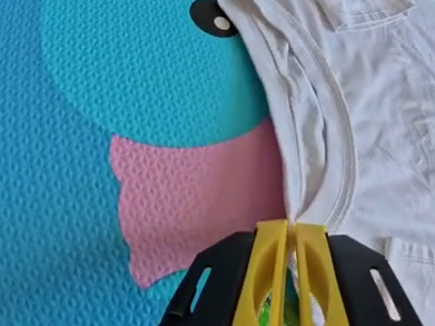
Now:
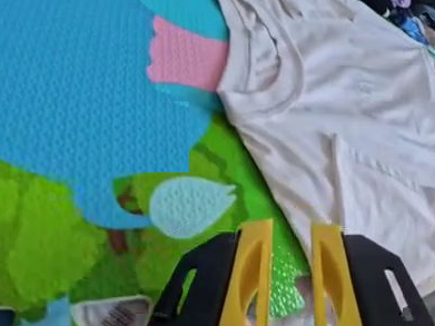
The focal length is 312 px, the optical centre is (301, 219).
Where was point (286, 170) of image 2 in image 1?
out of view
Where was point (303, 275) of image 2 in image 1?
out of view
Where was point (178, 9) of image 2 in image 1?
[144, 100]
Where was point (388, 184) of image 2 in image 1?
[429, 272]
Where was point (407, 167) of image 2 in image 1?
out of view
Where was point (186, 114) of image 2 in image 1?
hidden
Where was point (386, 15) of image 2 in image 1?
out of view
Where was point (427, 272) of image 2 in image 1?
out of view
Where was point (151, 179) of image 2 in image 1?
out of view
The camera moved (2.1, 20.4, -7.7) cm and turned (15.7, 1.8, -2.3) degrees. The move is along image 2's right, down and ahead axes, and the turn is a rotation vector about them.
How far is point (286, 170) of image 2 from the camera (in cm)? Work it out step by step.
In image 1: out of view, so can't triangulate
Depth by eye ≈ 28.4 cm
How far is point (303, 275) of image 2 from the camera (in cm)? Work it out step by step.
In image 1: out of view, so can't triangulate
Depth by eye ≈ 26.6 cm
